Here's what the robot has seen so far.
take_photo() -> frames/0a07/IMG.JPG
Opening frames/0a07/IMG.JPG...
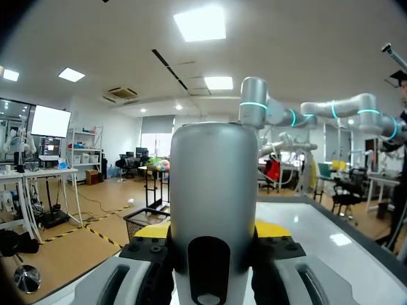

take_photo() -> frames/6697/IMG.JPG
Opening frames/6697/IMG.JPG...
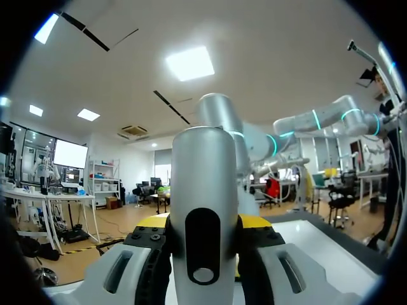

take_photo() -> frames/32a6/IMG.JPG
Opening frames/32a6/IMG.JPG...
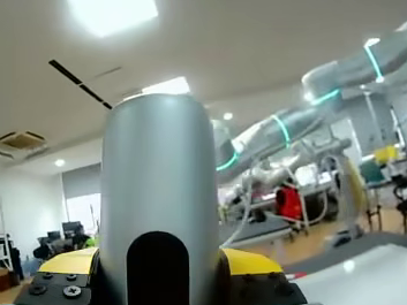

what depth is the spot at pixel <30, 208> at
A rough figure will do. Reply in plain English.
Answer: Close to 4.2 metres.
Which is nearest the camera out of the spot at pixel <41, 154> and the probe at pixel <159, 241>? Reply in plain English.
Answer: That's the probe at pixel <159, 241>.
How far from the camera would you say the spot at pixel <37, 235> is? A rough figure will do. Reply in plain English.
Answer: Approximately 4.2 metres.
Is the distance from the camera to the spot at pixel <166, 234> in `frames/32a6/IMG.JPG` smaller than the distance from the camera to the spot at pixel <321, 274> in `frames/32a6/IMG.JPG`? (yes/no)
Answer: Yes
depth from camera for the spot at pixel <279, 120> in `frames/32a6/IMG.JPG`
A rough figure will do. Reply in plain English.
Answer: I'd say 0.6 metres.
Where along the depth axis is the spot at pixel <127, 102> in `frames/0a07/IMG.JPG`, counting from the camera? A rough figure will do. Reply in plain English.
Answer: Close to 4.4 metres.
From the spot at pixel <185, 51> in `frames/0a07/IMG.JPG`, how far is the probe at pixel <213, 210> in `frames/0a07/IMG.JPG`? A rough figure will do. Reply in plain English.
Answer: About 2.7 metres, straight-line.
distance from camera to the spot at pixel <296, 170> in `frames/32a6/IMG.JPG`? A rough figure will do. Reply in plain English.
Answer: Roughly 1.5 metres.
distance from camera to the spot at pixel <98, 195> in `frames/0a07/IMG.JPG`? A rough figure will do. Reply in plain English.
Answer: Its depth is about 2.7 metres.
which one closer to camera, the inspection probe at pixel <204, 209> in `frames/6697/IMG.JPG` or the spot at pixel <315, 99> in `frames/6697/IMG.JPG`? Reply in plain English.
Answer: Closer: the inspection probe at pixel <204, 209> in `frames/6697/IMG.JPG`
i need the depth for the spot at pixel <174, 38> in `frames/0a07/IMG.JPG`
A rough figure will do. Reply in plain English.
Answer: Its depth is about 1.8 metres.
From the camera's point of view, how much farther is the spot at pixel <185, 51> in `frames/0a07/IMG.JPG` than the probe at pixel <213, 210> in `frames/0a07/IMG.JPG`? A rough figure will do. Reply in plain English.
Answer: The gap is 2.1 metres.
